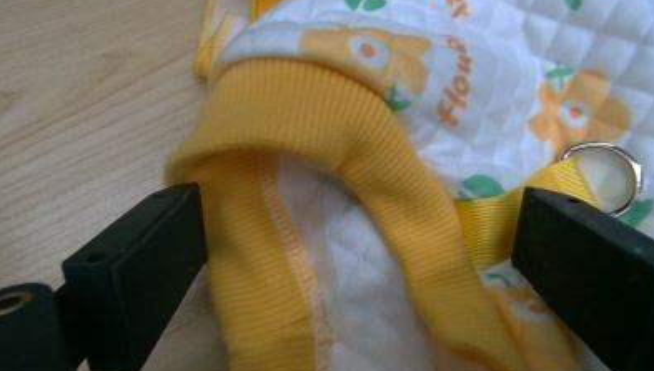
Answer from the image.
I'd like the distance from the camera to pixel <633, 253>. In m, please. about 0.061 m
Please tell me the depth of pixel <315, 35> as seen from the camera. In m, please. about 0.078 m
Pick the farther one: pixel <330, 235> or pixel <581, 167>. pixel <581, 167>
